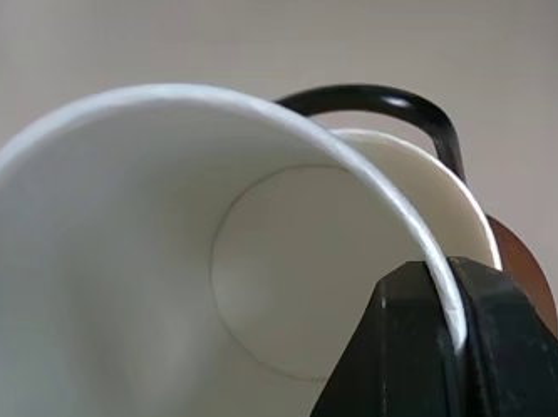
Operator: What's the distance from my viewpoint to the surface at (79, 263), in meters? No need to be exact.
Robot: 0.11 meters.
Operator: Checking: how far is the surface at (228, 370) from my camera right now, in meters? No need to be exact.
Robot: Somewhere near 0.16 meters.
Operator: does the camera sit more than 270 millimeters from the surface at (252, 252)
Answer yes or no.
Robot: No.
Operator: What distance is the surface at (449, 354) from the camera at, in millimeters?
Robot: Roughly 69 millimeters from the viewpoint.
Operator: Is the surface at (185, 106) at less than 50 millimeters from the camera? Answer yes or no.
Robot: No.
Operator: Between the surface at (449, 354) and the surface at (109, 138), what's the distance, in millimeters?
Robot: Approximately 49 millimeters.
